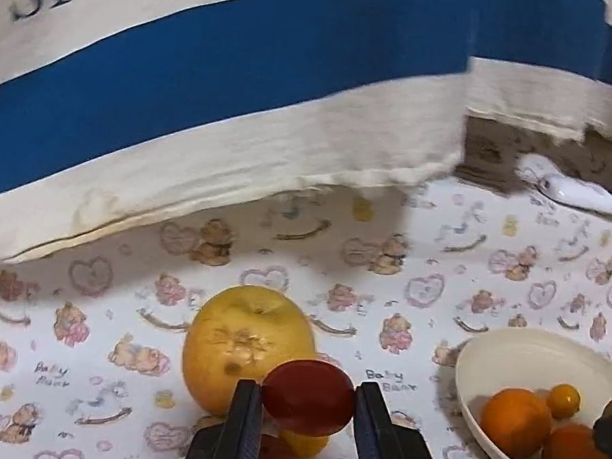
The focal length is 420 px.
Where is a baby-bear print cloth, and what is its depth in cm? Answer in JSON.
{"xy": [31, 378], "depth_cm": 26.5}
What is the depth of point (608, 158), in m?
0.435
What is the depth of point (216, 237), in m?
0.287
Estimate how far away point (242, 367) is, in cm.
22.9
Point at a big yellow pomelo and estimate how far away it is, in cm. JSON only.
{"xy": [250, 329], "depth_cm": 23.6}
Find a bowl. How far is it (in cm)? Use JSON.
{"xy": [533, 360], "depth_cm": 33.4}
